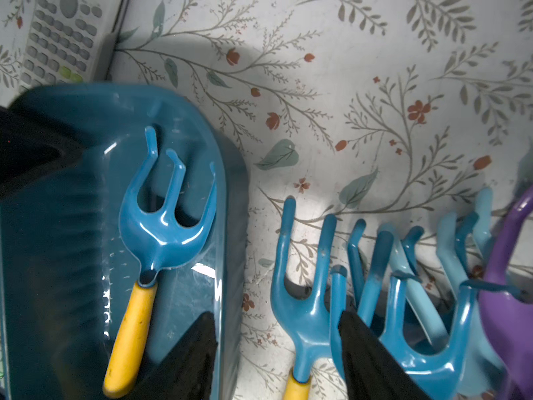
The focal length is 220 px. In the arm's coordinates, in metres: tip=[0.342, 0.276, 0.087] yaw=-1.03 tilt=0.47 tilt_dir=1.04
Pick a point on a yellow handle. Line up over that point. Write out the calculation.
Yellow handle: pixel (120, 377)
Spot straight below the gripper: (306, 261)
Gap right in the picture ~ -0.152 m
Gap up in the picture ~ -0.095 m
Picture right, in the arm's axes = (cos(yaw), sin(yaw)) = (cos(-1.03), sin(-1.03)) = (0.515, -0.857)
Picture up, in the arm's axes = (-sin(yaw), cos(yaw)) = (0.857, 0.515)
Move = gap right * picture right + gap up * picture up = -0.152 * (0.515, -0.857) + (-0.095) * (0.857, 0.515) = (-0.160, 0.081) m
Target = tip + move = (0.342, 0.276) + (-0.160, 0.081) = (0.182, 0.357) m
Distance to move = sqrt((-0.160)**2 + 0.081**2) = 0.179 m
Lined up already (within 0.02 m)? 0.179 >= 0.02, so no
